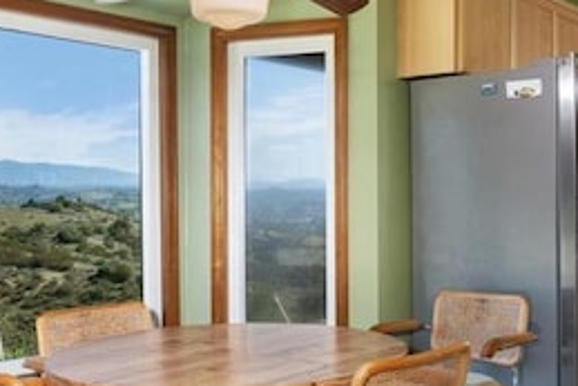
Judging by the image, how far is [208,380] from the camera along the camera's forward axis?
2.15 meters

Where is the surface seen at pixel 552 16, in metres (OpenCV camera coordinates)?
(1.44, -0.96, 4.20)

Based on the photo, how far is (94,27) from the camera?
12.8 ft

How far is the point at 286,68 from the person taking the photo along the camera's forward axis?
12.9 feet

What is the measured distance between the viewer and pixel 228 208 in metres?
4.04

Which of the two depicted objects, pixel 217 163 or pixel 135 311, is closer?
pixel 135 311

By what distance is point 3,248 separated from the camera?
12.2 ft

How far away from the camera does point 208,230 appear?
408 centimetres

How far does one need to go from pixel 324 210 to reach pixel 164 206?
0.87 metres

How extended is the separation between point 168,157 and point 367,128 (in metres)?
1.11

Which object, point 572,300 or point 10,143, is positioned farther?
point 10,143

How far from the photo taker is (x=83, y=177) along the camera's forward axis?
397 cm

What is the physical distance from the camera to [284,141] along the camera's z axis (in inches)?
155

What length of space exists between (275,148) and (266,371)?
1.87m

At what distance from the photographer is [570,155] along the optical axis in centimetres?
317

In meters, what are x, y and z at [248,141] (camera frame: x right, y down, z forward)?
(-0.19, -0.26, 4.03)

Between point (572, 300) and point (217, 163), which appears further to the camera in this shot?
point (217, 163)

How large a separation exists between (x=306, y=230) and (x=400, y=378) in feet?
6.27

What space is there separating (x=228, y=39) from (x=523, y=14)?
4.90 feet

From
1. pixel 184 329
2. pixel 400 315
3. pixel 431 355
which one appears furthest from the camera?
pixel 400 315

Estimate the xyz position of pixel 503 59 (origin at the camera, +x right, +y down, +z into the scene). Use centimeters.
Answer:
(105, -65, 378)

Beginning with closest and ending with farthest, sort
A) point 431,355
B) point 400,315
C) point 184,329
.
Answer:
point 431,355 < point 184,329 < point 400,315

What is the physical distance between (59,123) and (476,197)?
197cm
